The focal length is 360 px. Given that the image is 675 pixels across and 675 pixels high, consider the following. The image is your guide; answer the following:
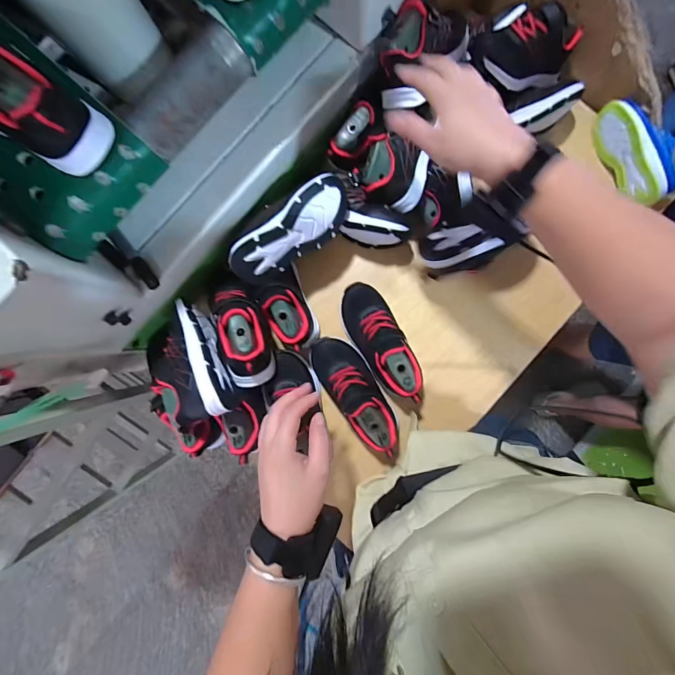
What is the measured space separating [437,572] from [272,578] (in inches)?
7.75

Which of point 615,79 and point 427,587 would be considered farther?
point 615,79

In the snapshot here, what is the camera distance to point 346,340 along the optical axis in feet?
1.859

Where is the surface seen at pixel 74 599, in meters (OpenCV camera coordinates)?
(-0.975, 0.973, 1.443)

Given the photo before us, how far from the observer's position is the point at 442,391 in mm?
584

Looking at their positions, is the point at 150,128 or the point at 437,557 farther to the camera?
the point at 150,128

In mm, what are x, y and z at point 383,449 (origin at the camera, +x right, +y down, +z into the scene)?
(68, 156, 512)

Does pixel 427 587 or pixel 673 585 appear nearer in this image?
pixel 673 585

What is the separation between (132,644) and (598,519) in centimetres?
184.2

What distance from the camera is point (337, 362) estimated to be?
1.852ft

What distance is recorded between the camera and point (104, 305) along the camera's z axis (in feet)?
1.392

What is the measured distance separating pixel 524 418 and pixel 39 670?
2.078 meters

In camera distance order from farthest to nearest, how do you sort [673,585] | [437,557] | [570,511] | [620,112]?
[620,112], [437,557], [570,511], [673,585]

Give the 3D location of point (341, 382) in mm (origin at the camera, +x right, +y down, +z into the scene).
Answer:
(8, 64, 529)

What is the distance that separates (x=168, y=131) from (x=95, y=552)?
1.622 metres

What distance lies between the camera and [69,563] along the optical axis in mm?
1431

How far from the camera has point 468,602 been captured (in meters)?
0.204

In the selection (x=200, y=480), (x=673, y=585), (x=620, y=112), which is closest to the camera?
(x=673, y=585)

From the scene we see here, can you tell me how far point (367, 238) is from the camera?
55.9 cm

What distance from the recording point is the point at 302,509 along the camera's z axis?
0.366 m

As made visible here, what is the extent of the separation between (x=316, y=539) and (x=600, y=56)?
0.775 metres

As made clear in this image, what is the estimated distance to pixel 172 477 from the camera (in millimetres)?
1398

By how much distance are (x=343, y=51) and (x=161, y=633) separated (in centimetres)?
186.1
